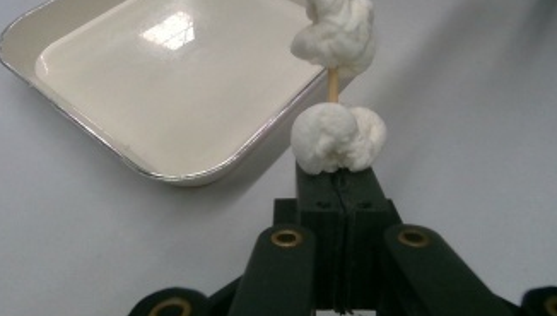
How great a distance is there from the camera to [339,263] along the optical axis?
8.1 centimetres

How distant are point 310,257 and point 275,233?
0.033 feet

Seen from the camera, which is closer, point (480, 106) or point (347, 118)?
point (347, 118)

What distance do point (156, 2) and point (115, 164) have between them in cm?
11.9

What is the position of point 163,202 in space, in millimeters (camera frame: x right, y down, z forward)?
(-48, 19, 157)

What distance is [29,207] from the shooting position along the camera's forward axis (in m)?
0.157

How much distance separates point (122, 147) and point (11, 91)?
0.254ft

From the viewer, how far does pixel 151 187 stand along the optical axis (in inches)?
6.34

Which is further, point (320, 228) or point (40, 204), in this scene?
point (40, 204)

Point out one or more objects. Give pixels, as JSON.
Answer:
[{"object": "shallow tray", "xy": [74, 110]}]

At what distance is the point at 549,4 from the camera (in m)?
0.230

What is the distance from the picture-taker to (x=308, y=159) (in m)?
0.095

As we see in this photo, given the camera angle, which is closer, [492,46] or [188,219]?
[188,219]

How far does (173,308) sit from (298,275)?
0.021m

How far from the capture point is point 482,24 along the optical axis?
0.219 metres

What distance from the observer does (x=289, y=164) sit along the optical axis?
166 mm

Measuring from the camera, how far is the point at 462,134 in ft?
0.571

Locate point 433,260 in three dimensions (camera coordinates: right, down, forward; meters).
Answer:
(0.027, 0.018, 0.064)
